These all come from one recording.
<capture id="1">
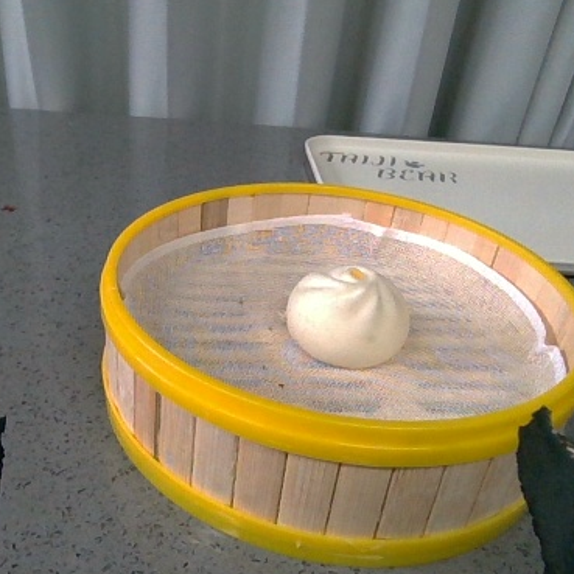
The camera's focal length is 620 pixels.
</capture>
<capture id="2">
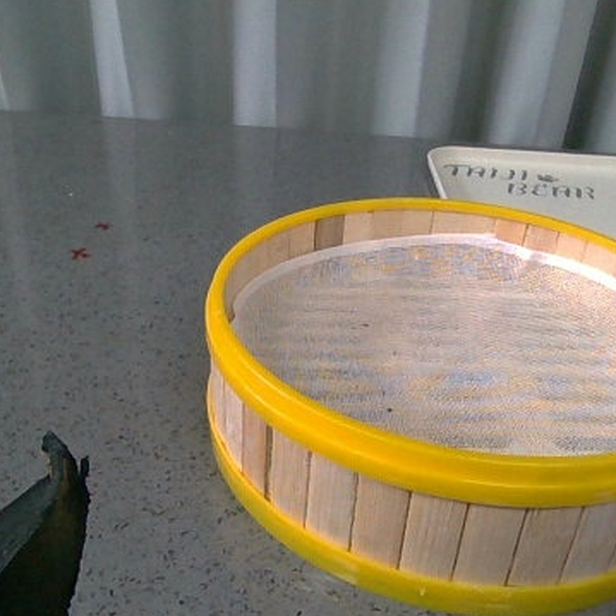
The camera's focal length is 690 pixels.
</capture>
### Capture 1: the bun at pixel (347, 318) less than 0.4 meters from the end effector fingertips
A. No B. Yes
B. Yes

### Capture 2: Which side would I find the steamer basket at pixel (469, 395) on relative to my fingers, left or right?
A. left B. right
B. right

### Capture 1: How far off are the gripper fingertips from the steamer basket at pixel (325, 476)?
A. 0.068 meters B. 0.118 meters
B. 0.118 meters

